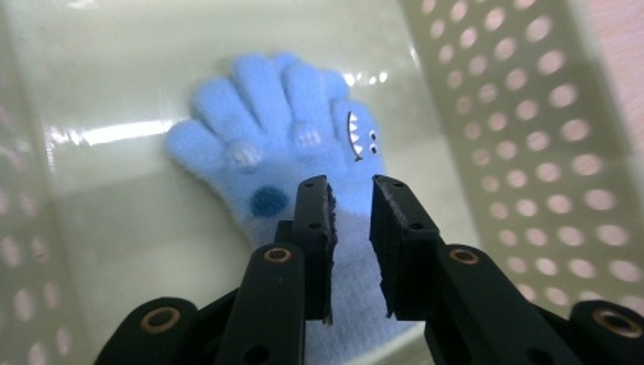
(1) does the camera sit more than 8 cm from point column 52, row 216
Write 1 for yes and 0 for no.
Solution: 1
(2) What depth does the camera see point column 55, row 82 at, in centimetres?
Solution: 13.3 cm
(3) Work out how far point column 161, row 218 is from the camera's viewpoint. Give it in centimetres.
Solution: 14.0 cm
